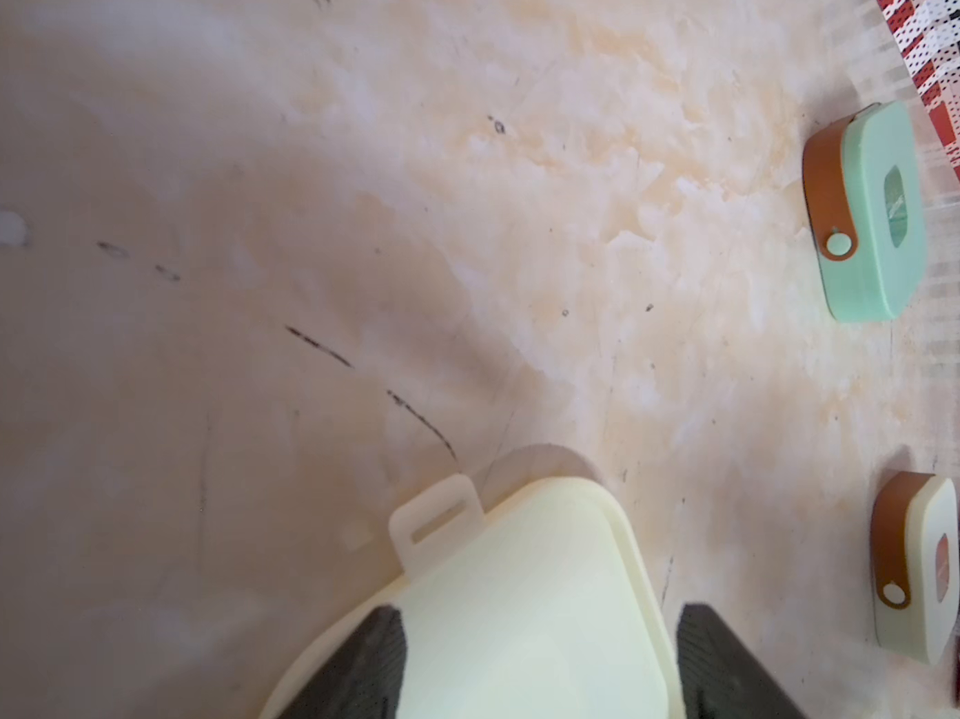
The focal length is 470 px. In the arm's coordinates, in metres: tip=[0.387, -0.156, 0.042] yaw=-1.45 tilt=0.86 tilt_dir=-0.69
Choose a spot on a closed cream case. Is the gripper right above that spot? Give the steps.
Closed cream case: at (914, 568)
Where the gripper would land: (470, 592)
Gap right in the picture ~ 0.310 m
Gap up in the picture ~ -0.052 m, ignoring height (the point only appears above the landing spot because of the viewpoint)
Picture right, in the arm's axes = (cos(yaw), sin(yaw)) = (cos(-1.45), sin(-1.45)) = (0.121, -0.993)
Picture up, in the arm's axes = (-sin(yaw), cos(yaw)) = (0.993, 0.121)
Move = gap right * picture right + gap up * picture up = 0.310 * (0.121, -0.993) + (-0.052) * (0.993, 0.121) = (-0.014, -0.314) m
Target = tip + move = (0.387, -0.156) + (-0.014, -0.314) = (0.373, -0.470) m
Length of the move = sqrt((-0.014)**2 + (-0.314)**2) = 0.314 m
Lined up (within 0.02 m)? 0.314 >= 0.02, so no
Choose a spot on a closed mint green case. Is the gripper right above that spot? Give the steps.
Closed mint green case: at (872, 211)
Where the gripper would land: (470, 592)
Gap right in the picture ~ 0.215 m
Gap up in the picture ~ 0.137 m
Picture right, in the arm's axes = (cos(yaw), sin(yaw)) = (cos(-1.45), sin(-1.45)) = (0.121, -0.993)
Picture up, in the arm's axes = (-sin(yaw), cos(yaw)) = (0.993, 0.121)
Move = gap right * picture right + gap up * picture up = 0.215 * (0.121, -0.993) + 0.137 * (0.993, 0.121) = (0.162, -0.197) m
Target = tip + move = (0.387, -0.156) + (0.162, -0.197) = (0.549, -0.353) m
Length of the move = sqrt(0.162**2 + (-0.197)**2) = 0.255 m
Lined up (within 0.02 m)? 0.255 >= 0.02, so no
